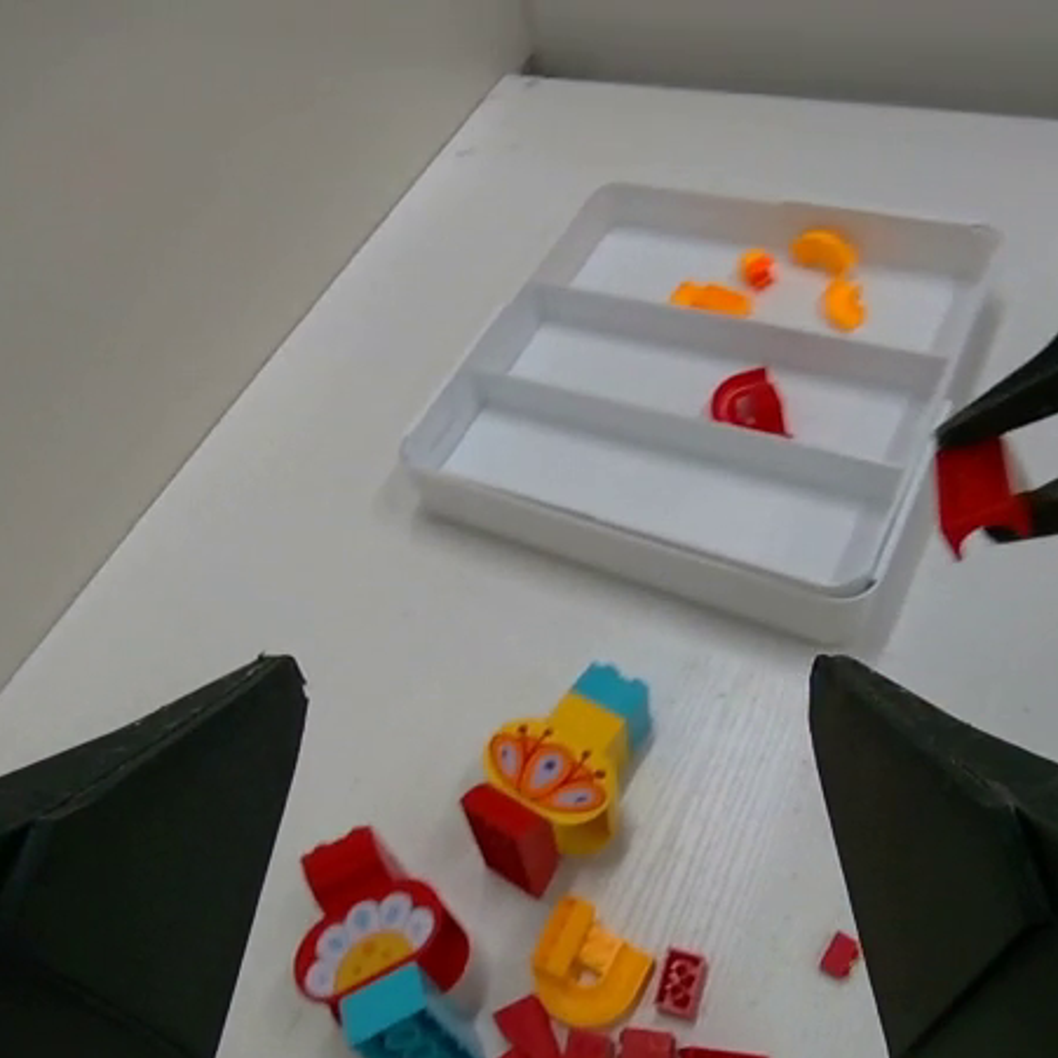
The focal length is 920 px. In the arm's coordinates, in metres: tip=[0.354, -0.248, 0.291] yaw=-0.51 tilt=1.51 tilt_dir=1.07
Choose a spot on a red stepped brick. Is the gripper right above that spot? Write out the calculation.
Red stepped brick: at (683, 972)
Going straight down, the gripper lands at: (708, 1001)
Gap right in the image ≈ -0.009 m
Gap up in the image ≈ 0.010 m
Image right, in the arm's axes = (cos(yaw), sin(yaw)) = (cos(-0.51), sin(-0.51)) = (0.873, -0.488)
Image up, in the arm's axes = (-sin(yaw), cos(yaw)) = (0.488, 0.873)
Move = gap right · image right + gap up · image up = -0.009 · (0.873, -0.488) + 0.010 · (0.488, 0.873) = (-0.003, 0.013) m
Goal = tip + move = (0.354, -0.248) + (-0.003, 0.013) = (0.351, -0.235) m
Distance to move = √((-0.003)² + 0.013²) = 0.013 m
Lined up (within 0.02 m)? 0.013 < 0.02, so yes
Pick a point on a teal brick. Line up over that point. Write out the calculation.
Teal brick: at (402, 1026)
Going straight down, the gripper lands at: (708, 1001)
Gap right in the image ≈ -0.108 m
Gap up in the image ≈ -0.014 m
Image right, in the arm's axes = (cos(yaw), sin(yaw)) = (cos(-0.51), sin(-0.51)) = (0.873, -0.488)
Image up, in the arm's axes = (-sin(yaw), cos(yaw)) = (0.488, 0.873)
Move = gap right · image right + gap up · image up = -0.108 · (0.873, -0.488) + (-0.014) · (0.488, 0.873) = (-0.101, 0.040) m
Goal = tip + move = (0.354, -0.248) + (-0.101, 0.040) = (0.253, -0.208) m
Distance to move = √((-0.101)² + 0.040²) = 0.109 m
Lined up to begin with (within 0.02 m)? 0.109 ≥ 0.02, so no
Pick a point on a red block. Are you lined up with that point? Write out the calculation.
Red block: at (517, 838)
Going straight down, the gripper lands at: (708, 1001)
Gap right in the image ≈ -0.066 m
Gap up in the image ≈ 0.052 m
Image right, in the arm's axes = (cos(yaw), sin(yaw)) = (cos(-0.51), sin(-0.51)) = (0.873, -0.488)
Image up, in the arm's axes = (-sin(yaw), cos(yaw)) = (0.488, 0.873)
Move = gap right · image right + gap up · image up = -0.066 · (0.873, -0.488) + 0.052 · (0.488, 0.873) = (-0.032, 0.078) m
Goal = tip + move = (0.354, -0.248) + (-0.032, 0.078) = (0.322, -0.170) m
Distance to move = √((-0.032)² + 0.078²) = 0.084 m
Lined up (within 0.02 m)? 0.084 ≥ 0.02, so no
